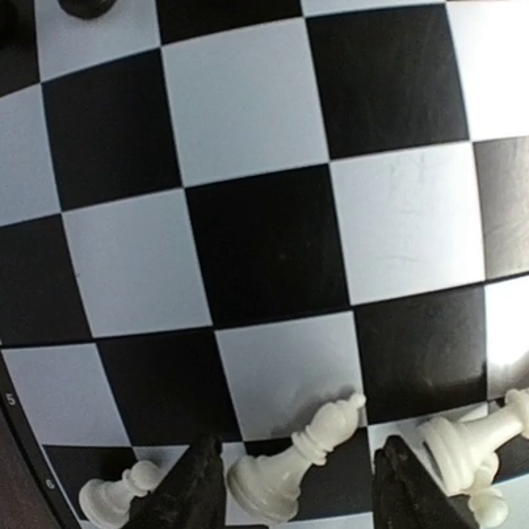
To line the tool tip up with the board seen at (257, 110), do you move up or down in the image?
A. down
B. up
B.

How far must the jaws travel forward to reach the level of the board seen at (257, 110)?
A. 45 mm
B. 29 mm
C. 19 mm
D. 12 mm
B.

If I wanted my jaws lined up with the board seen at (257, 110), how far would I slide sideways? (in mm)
left: 9 mm

